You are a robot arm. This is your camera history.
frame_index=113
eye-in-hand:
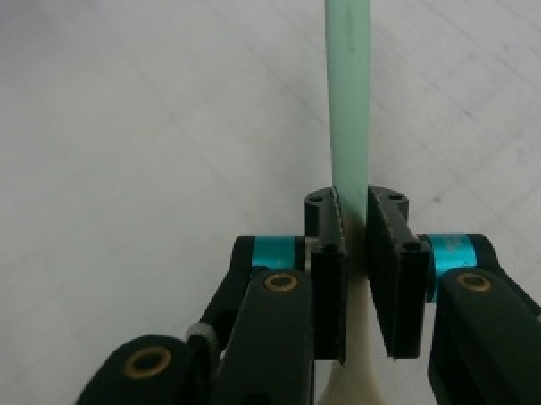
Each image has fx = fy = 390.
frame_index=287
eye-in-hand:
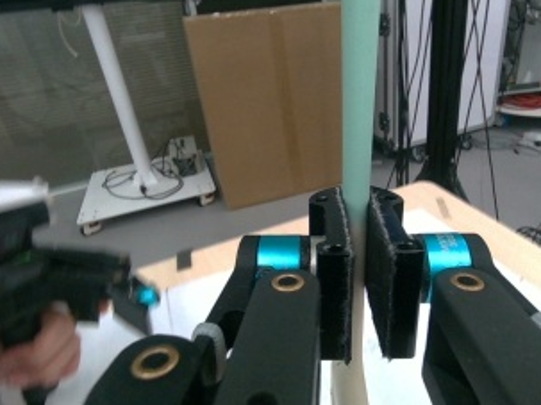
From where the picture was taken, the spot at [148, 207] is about 213.2 centimetres away.
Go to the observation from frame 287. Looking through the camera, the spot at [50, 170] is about 237.8 centimetres away.
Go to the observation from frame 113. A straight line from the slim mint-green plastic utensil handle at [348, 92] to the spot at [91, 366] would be 12.2 centimetres long.
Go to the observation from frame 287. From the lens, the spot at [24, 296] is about 26.6 centimetres away.
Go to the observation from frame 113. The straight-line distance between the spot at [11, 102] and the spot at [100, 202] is 7.7 centimetres.
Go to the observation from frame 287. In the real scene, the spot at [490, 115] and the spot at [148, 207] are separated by 207.3 centimetres, point to point.
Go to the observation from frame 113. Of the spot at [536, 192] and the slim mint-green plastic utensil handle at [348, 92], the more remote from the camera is the spot at [536, 192].
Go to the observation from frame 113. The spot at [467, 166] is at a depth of 13.8 centimetres.
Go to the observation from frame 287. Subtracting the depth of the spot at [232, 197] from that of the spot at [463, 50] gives -77.8 centimetres.
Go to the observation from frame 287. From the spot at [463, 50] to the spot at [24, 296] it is 135.9 centimetres.
